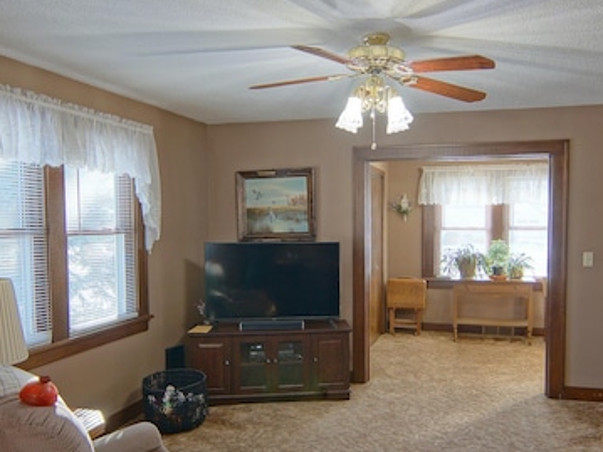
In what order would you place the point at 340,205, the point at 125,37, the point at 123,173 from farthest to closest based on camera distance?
the point at 340,205 > the point at 123,173 > the point at 125,37

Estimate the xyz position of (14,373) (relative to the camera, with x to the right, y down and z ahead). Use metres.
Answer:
(-0.98, 0.51, 1.82)

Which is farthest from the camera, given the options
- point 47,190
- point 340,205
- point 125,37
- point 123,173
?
point 340,205

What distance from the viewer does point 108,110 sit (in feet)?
12.3

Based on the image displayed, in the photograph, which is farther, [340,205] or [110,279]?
[340,205]

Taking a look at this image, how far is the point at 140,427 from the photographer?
2.40 metres

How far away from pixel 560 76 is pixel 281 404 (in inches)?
124

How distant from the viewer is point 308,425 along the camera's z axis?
3.65 meters

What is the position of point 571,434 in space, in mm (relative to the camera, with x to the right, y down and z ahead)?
(1878, 1443, 3337)

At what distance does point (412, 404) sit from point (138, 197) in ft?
8.86

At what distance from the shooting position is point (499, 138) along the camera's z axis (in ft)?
13.6

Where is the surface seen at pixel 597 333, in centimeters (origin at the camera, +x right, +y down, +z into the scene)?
(243, 88, 395)

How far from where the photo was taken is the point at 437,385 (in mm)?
4445

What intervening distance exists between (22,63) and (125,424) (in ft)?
8.38

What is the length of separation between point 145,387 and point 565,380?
3.32 meters

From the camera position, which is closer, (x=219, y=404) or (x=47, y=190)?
(x=47, y=190)

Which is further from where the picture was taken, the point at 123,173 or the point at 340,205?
the point at 340,205

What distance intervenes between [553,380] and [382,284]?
277 cm

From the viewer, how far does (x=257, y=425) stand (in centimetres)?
368

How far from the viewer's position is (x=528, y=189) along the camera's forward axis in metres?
6.31

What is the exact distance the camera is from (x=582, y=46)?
2.58 m

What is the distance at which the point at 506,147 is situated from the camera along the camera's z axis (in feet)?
13.6

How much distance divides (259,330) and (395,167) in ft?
11.7
